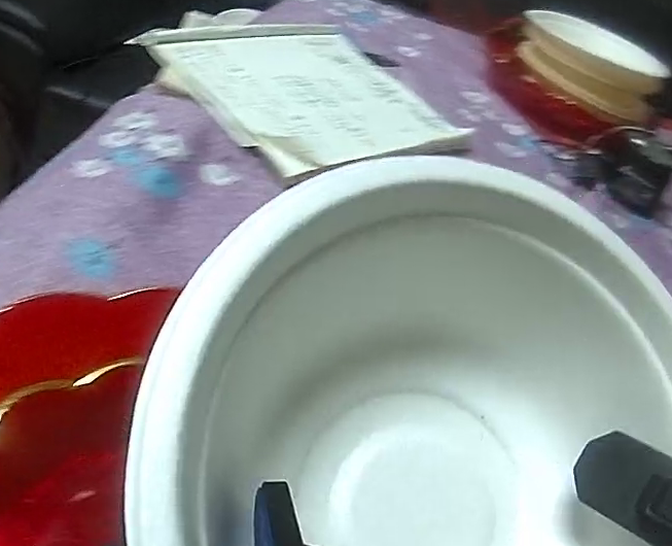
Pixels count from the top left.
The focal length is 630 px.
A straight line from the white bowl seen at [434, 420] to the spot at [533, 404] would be 2.5cm long.
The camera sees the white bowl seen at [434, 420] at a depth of 14.1cm.
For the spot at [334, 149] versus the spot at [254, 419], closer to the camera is the spot at [254, 419].
